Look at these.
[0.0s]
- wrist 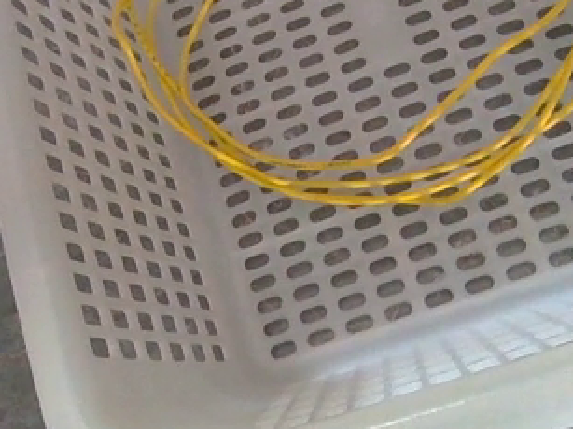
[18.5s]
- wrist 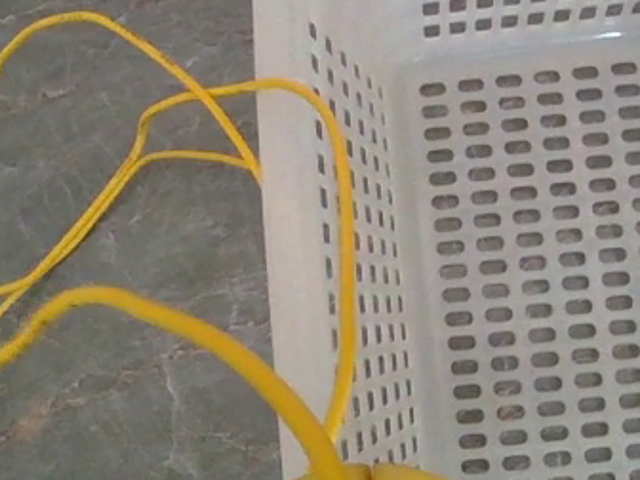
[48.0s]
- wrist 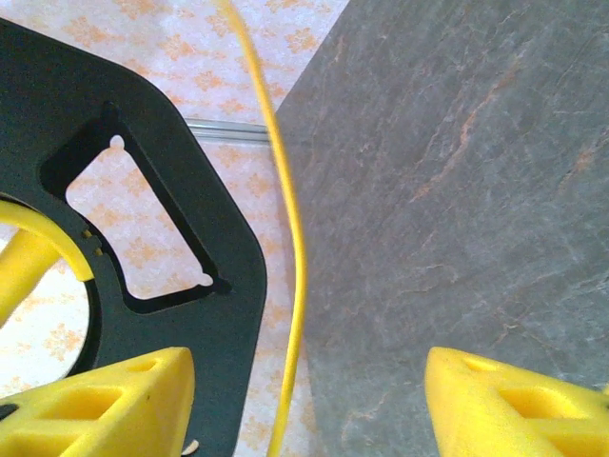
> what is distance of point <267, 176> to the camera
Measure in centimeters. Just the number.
85.7
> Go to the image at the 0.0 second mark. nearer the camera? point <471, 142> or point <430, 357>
point <430, 357>
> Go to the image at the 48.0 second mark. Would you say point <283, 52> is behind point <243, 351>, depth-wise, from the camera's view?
yes
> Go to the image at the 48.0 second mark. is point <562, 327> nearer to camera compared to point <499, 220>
yes
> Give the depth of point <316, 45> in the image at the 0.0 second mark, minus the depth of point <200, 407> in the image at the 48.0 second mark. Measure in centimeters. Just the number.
14.9
